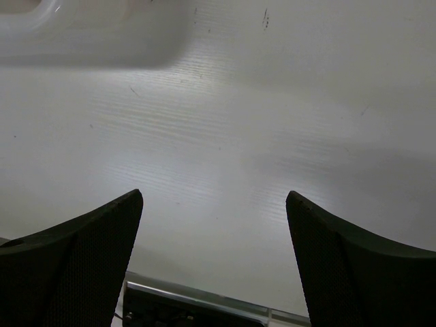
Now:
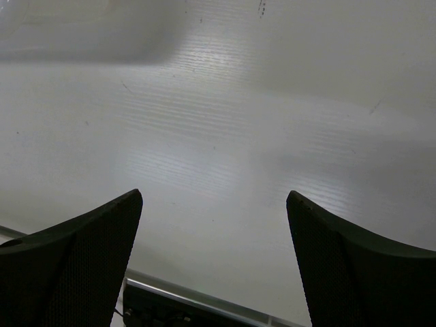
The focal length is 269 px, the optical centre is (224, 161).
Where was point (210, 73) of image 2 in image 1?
[217, 79]
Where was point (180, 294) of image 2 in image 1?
[181, 294]
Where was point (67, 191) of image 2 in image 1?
[66, 195]
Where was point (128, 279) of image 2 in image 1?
[128, 282]
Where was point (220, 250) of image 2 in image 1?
[222, 247]
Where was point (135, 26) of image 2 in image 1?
[145, 34]
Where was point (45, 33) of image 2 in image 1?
[52, 38]
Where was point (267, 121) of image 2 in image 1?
[269, 123]
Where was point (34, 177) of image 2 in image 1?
[30, 181]
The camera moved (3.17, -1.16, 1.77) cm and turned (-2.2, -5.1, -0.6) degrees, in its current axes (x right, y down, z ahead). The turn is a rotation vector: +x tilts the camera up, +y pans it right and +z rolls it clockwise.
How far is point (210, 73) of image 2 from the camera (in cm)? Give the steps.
Same point in image 1: (217, 79)
Lens distortion: small
With the camera's turn undone = (217, 79) rotated by (2.2, 5.1, 0.6) degrees = (242, 67)
Parallax in x = 242 - 210 = 32 px
Pixels from centre = 242 - 224 = 18 px
Depth = (focal length * move right - pixels from centre * move ahead) / parallax = (269 * 3.17 - 18 * 1.77) / 32 = (852.73 - 31.86) / 32 = 820.87 / 32 = 25.7 cm
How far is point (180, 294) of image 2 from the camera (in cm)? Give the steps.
Same point in image 1: (181, 294)
Lens distortion: small
With the camera's turn undone = (181, 294) rotated by (2.2, 5.1, 0.6) degrees = (205, 280)
Parallax in x = 205 - 180 = 25 px
Pixels from centre = 205 - 224 = -19 px
Depth = (focal length * move right - pixels from centre * move ahead) / parallax = (269 * 3.17 - (-19) * 1.77) / 25 = (852.73 - (-33.63)) / 25 = 886.36 / 25 = 35.5 cm
